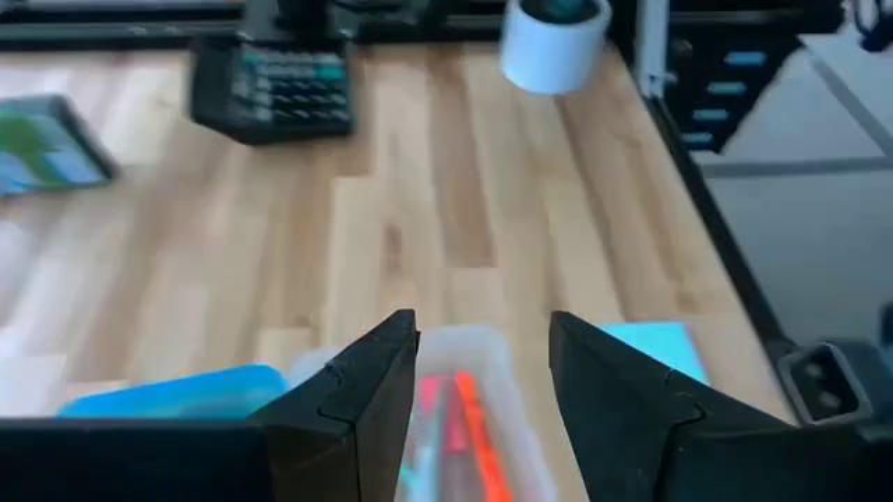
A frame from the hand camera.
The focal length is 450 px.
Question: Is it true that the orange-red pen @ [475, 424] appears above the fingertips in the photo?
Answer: no

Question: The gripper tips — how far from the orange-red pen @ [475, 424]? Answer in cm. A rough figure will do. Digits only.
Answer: 20

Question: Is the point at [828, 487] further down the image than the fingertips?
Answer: yes

